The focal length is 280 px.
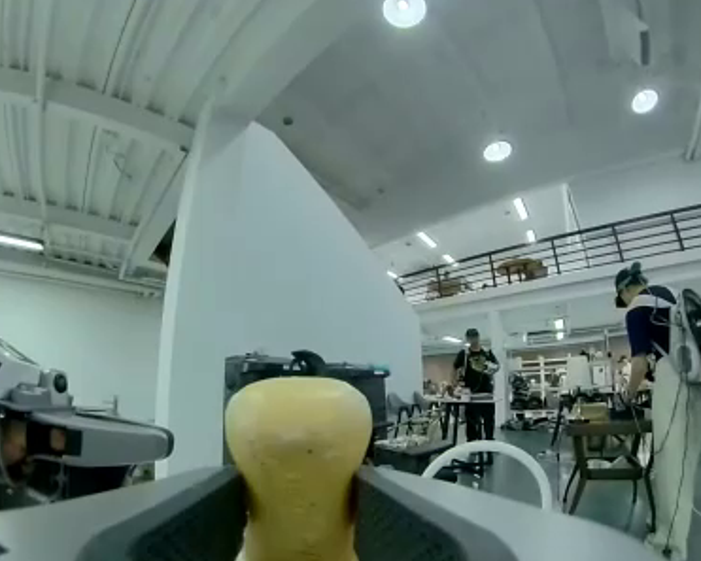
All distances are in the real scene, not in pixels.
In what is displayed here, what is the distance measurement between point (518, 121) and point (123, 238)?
6.838 metres

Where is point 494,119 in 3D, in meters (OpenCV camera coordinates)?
(2.819, -3.164, 5.193)

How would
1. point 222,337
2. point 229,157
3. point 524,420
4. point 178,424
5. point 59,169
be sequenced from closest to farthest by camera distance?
point 178,424 < point 222,337 < point 229,157 < point 59,169 < point 524,420

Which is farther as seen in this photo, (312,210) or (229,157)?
(312,210)

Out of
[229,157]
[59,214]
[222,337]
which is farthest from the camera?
[59,214]

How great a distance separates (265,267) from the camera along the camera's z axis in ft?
7.478

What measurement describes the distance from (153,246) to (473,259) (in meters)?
6.370

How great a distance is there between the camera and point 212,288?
1152 millimetres

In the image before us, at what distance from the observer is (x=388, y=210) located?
7.794 metres

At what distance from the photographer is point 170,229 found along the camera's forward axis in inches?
108.92

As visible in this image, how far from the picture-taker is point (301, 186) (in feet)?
10.502

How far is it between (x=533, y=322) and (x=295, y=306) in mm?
5366

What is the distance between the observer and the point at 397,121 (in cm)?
541.1

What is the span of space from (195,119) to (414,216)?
657.3 cm

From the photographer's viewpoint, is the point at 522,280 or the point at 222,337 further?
the point at 522,280

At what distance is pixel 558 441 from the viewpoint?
128.96 inches

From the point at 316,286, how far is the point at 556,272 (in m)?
5.355

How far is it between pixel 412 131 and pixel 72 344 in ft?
22.976

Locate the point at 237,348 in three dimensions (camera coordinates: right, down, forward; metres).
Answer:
(-0.734, 0.431, 1.709)

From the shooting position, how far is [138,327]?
3.694 metres

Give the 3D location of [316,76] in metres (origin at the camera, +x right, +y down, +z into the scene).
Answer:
(-0.464, -3.468, 4.433)

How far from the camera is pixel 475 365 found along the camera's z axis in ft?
10.905
